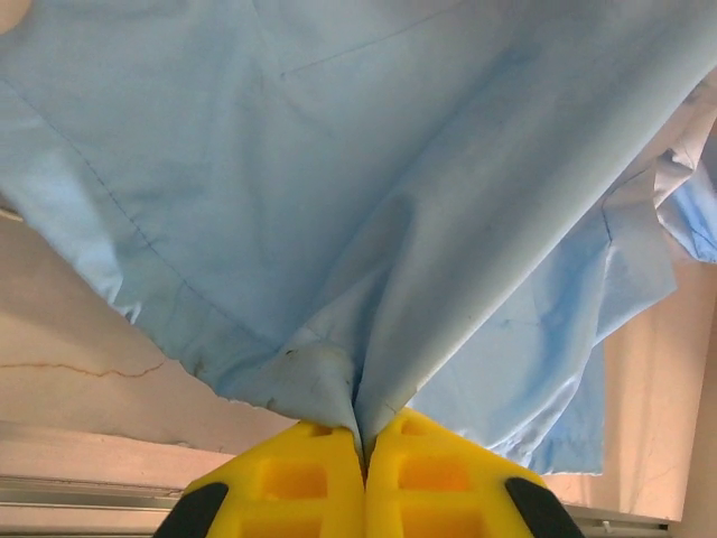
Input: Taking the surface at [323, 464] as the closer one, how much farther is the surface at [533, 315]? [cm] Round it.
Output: 22 cm
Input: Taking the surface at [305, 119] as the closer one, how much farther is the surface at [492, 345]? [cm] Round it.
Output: 8 cm
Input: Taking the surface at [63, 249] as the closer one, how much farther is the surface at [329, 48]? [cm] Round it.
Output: 5 cm
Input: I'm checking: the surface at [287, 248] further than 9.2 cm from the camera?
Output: yes
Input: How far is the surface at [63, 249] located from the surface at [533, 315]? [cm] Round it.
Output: 26 cm
